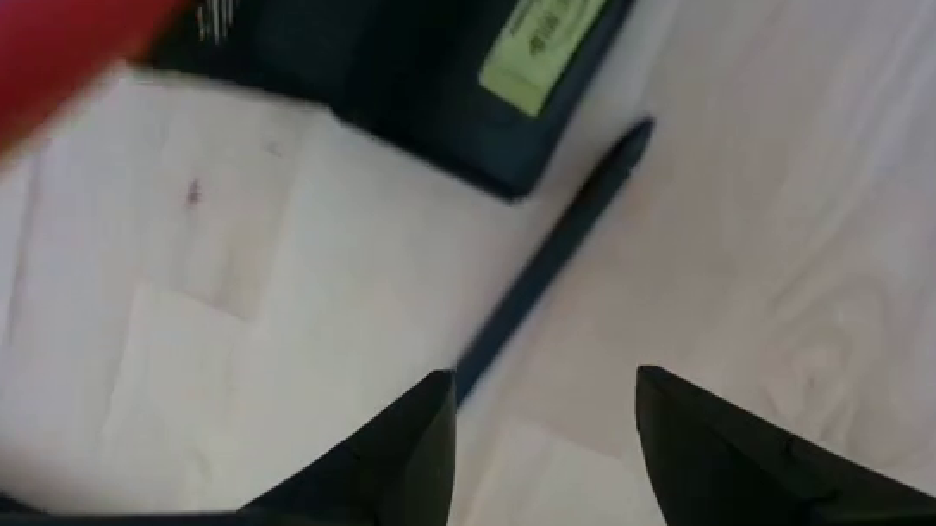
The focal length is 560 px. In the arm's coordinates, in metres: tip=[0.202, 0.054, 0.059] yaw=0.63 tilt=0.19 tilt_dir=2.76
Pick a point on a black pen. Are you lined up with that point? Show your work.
Black pen: pixel (550, 259)
Spot straight below the gripper: (544, 308)
Error right in the picture ≈ 0.002 m
Error up in the picture ≈ 0.016 m
Picture right, in the arm's axes = (cos(yaw), sin(yaw)) = (cos(0.63), sin(0.63)) = (0.808, 0.589)
Picture up, in the arm's axes = (-sin(yaw), cos(yaw)) = (-0.589, 0.808)
Move = error right · picture right + error up · picture up = 0.002 · (0.808, 0.589) + 0.016 · (-0.589, 0.808) = (-0.008, 0.014) m
Goal = tip + move = (0.202, 0.054) + (-0.008, 0.014) = (0.194, 0.068) m
Length of the move = √((-0.008)² + 0.014²) = 0.016 m
Lined up (within 0.02 m)? 0.016 < 0.02, so yes
